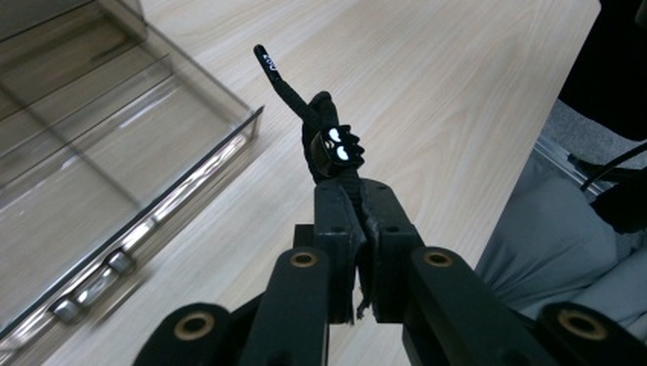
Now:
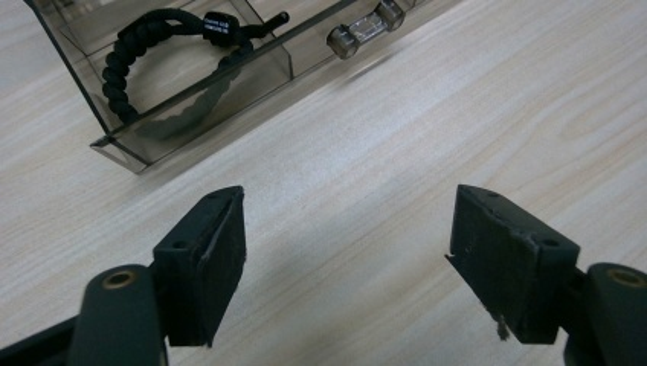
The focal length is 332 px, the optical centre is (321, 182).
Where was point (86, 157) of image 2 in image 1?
out of view
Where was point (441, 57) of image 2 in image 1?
[191, 273]
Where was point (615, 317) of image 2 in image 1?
on the gripper
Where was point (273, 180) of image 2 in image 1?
out of view
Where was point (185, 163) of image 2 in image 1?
out of view
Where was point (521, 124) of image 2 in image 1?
hidden
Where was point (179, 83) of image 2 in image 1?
out of view
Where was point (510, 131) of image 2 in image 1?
hidden
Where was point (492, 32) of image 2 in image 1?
[237, 234]
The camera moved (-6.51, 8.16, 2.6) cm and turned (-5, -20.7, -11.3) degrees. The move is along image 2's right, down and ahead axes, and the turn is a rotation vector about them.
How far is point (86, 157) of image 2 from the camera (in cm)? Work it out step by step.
Match in image 1: out of view, so can't triangulate
Depth: about 14.1 cm
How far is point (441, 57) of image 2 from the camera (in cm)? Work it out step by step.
Match in image 1: (191, 273)
Lens distortion: small
Corrected for the turn = (191, 273) rotated by (5, 20.7, 11.3) degrees = (307, 223)
Shift in y = 223 - 57 = 166 px
Pixels from centre = 223 - 182 = 41 px
Depth = (focal length * move down - pixels from centre * move ahead) / shift = (332 * 8.16 - 41 * 2.6) / 166 = (2709.12 - 106.6) / 166 = 2602.52 / 166 = 15.7 cm
